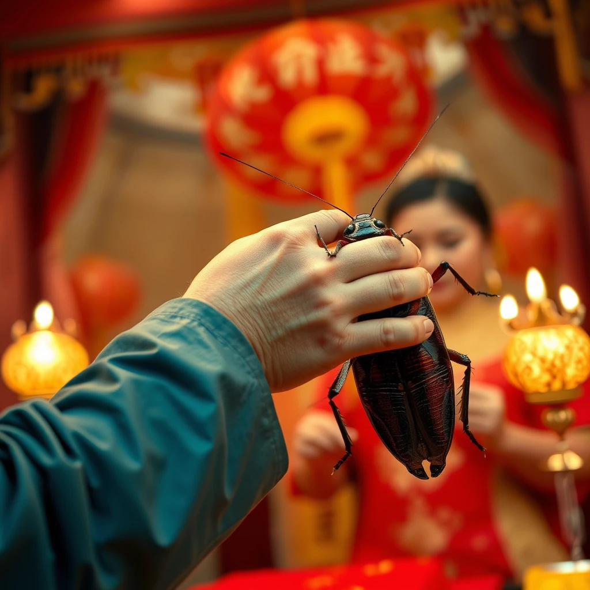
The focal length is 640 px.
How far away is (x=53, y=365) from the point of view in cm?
112

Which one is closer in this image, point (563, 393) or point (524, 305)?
point (563, 393)

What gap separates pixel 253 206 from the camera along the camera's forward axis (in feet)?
11.1

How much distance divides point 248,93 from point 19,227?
1628 millimetres

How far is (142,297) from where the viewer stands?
4.59 meters

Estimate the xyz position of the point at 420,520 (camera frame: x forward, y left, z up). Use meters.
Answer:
(1.44, -0.28, -0.51)

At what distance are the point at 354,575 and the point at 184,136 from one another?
4137 mm

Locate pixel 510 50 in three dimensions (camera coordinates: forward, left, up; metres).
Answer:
(2.79, -0.94, 1.06)

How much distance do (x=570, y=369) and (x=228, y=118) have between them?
1279mm

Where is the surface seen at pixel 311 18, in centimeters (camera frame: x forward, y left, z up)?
(282, -7, 121)

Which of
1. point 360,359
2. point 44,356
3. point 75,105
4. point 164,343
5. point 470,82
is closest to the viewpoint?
point 164,343

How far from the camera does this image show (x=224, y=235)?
466cm

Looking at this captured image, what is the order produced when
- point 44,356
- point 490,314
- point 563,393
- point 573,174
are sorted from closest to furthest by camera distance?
point 563,393 < point 44,356 < point 490,314 < point 573,174

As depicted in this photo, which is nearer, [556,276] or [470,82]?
[556,276]

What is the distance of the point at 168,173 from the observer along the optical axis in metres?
4.88

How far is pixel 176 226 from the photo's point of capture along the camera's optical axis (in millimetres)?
4918

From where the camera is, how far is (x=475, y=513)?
140cm

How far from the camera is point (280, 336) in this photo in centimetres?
55

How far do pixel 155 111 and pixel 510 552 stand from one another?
13.3ft

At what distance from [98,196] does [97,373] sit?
4530 mm

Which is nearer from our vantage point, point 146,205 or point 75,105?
point 75,105

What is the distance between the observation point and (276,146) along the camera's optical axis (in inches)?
75.0

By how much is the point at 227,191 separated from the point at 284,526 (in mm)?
1782
